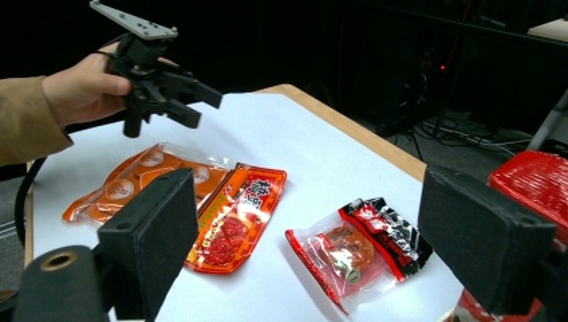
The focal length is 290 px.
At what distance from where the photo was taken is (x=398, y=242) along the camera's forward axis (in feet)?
1.168

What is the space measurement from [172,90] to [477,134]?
6.454 ft

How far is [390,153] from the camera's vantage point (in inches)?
21.52

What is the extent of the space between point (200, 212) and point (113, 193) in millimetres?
125

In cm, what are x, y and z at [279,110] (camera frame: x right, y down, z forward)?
(-0.9, -11.0, 64.2)

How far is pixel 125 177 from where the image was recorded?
1.386 feet

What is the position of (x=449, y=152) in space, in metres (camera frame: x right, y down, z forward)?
(0.956, -0.050, 1.671)

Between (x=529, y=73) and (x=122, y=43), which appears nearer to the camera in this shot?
(x=122, y=43)

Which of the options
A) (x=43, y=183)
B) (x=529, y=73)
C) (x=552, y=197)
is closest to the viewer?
(x=552, y=197)

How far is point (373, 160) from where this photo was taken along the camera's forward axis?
503 millimetres

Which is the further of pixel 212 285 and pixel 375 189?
pixel 375 189

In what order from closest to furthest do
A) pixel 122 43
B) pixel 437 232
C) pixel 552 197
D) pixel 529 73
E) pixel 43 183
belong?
pixel 437 232
pixel 552 197
pixel 122 43
pixel 43 183
pixel 529 73

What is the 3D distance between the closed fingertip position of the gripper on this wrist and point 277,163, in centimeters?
38.1

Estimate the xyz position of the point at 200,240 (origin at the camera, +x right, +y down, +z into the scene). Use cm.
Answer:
(-10.2, 9.7, 35.5)

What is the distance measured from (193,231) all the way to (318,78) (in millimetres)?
1659

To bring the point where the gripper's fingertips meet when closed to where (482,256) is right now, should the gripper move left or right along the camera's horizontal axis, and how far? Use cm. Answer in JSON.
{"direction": "right", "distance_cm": 4.0}

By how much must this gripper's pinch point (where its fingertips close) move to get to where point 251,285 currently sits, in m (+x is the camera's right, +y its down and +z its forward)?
(-0.045, 0.130, 0.208)

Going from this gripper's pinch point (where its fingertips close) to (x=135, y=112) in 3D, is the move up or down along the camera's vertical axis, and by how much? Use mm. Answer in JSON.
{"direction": "up", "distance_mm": 71}

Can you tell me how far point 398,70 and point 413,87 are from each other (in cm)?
28.0

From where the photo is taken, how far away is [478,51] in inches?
69.82

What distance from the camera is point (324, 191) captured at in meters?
0.441

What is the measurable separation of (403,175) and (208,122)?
382 millimetres

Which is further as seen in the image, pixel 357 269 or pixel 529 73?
pixel 529 73

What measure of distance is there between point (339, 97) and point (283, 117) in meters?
1.180

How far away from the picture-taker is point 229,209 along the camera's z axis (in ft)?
1.300

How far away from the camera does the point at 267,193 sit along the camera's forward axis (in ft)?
1.399

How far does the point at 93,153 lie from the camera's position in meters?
0.501
